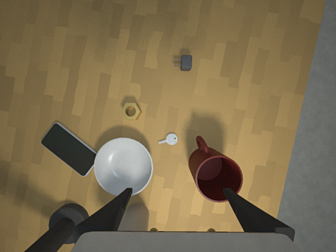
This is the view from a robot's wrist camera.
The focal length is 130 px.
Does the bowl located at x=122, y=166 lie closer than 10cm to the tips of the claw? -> No.
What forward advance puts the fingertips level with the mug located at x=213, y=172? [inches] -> Still 6.7in.
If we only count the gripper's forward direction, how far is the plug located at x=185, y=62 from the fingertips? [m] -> 0.195m in the pointing direction.
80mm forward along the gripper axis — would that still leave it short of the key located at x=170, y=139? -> Yes.
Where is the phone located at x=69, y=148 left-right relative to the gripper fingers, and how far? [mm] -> 253mm to the left.
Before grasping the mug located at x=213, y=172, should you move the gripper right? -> Yes.
